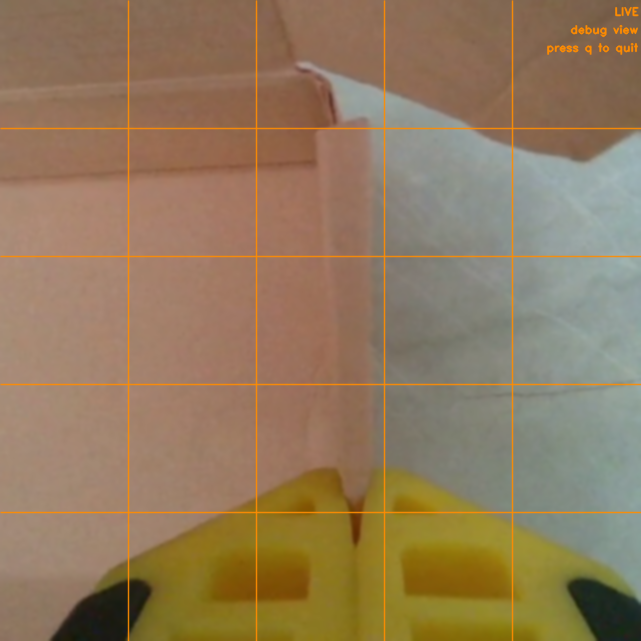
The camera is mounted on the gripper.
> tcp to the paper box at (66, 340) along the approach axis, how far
3.8 cm
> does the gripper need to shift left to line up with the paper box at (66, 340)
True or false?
true
